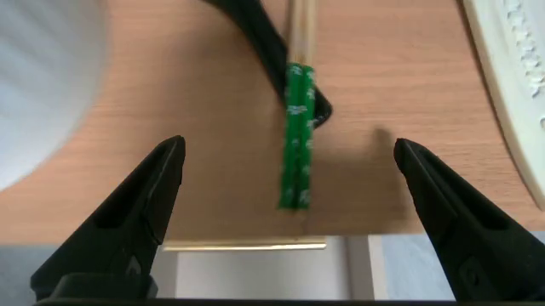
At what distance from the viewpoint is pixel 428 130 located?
13.9 centimetres

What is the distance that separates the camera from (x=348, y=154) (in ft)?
0.451

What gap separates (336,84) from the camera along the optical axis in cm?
15.0

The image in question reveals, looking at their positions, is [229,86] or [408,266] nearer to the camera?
[229,86]

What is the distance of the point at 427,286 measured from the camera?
806 mm

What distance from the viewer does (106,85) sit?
0.153 meters

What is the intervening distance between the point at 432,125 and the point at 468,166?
26mm

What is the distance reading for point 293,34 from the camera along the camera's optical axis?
0.147 metres

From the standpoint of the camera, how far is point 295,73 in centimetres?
13.4

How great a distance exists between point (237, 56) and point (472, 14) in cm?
13.4

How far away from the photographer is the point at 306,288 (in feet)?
1.506

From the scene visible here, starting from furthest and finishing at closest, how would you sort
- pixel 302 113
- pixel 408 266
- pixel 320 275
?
pixel 408 266 > pixel 320 275 > pixel 302 113

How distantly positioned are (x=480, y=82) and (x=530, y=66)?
21 mm

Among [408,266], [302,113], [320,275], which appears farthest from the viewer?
[408,266]

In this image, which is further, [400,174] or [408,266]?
[408,266]

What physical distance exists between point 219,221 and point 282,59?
8.6 cm

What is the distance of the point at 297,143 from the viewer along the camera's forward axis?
4.90 inches

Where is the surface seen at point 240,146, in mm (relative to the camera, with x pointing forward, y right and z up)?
(140, -15, 3)

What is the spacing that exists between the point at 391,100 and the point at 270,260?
397mm

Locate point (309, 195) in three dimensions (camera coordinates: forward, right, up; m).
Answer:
(0.132, 0.019, -0.021)

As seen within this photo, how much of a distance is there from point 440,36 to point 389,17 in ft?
0.101

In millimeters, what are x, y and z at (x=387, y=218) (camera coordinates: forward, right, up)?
(128, 54, -31)
